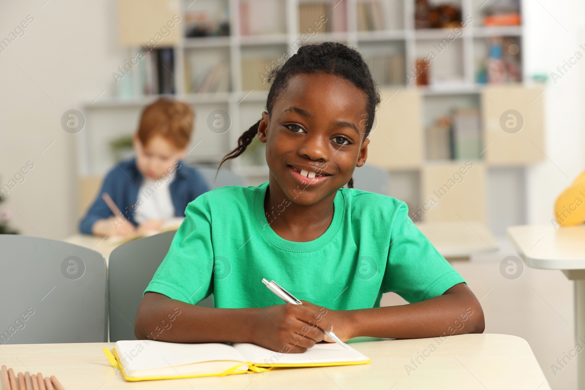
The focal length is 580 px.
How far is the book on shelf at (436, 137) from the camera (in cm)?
458.6
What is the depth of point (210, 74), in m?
4.602
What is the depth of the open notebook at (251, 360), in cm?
83.0
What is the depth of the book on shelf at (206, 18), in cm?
462.5
